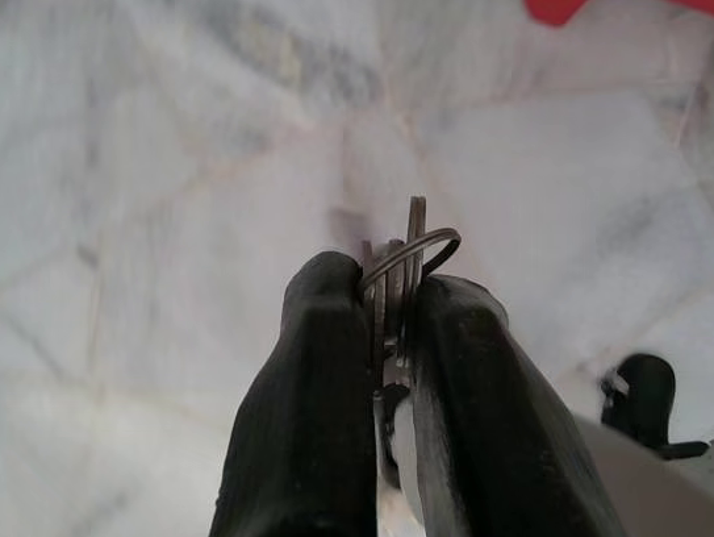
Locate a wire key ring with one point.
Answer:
(422, 244)

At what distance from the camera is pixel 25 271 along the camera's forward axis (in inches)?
26.50

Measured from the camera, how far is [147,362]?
2.181 ft

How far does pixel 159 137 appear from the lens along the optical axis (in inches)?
26.82

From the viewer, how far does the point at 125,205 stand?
26.65 inches

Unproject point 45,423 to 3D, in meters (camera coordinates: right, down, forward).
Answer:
(-0.389, 0.193, 0.662)

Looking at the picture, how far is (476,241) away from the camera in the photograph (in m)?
0.670

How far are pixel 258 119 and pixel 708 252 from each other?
1.941 ft

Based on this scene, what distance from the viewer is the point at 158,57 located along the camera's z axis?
2.263 ft

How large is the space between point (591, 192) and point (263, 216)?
414 millimetres

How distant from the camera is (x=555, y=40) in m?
0.688

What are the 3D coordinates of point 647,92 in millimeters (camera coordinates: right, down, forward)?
(374, -226, 687)

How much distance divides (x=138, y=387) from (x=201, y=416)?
87mm

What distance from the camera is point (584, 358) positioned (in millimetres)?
662

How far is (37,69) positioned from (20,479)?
53.2cm
